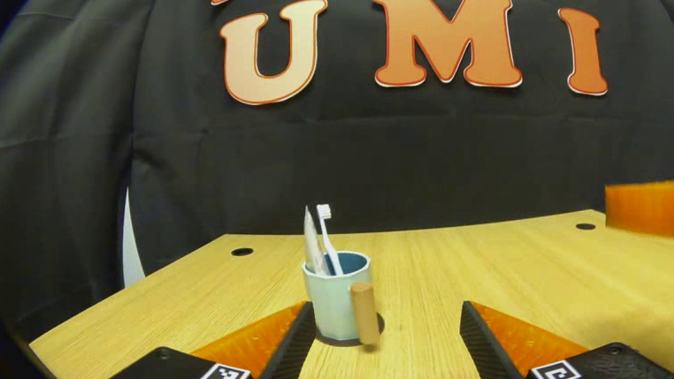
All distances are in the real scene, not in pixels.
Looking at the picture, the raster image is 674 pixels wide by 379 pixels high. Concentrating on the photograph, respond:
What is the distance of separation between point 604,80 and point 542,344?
2.981 feet

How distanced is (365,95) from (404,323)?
549 millimetres

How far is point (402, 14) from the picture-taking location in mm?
557

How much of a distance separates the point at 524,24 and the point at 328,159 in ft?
2.21

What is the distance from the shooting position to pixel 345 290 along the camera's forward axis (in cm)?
29.3

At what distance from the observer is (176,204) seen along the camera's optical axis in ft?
2.35

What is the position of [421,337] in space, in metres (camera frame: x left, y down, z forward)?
(-0.091, 0.201, 0.281)

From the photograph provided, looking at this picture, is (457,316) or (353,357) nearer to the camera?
(353,357)

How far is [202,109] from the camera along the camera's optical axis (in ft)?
2.36

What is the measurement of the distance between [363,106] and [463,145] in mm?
264

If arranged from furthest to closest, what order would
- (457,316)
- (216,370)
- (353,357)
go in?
(457,316) → (353,357) → (216,370)

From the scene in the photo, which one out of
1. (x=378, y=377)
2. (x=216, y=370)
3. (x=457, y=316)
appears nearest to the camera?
(x=216, y=370)

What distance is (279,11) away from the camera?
0.61 meters

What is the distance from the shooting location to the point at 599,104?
0.51 m

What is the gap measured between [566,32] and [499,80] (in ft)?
1.07

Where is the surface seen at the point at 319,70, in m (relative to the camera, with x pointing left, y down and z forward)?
(0.052, -0.328, 0.635)

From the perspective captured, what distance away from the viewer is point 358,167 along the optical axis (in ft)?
2.23

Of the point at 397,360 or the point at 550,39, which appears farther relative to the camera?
the point at 550,39

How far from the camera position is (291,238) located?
706mm

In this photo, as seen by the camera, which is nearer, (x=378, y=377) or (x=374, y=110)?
(x=378, y=377)

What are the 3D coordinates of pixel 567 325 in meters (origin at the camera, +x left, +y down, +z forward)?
(-0.262, 0.192, 0.214)

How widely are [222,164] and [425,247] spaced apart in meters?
0.57

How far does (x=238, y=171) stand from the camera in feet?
2.41
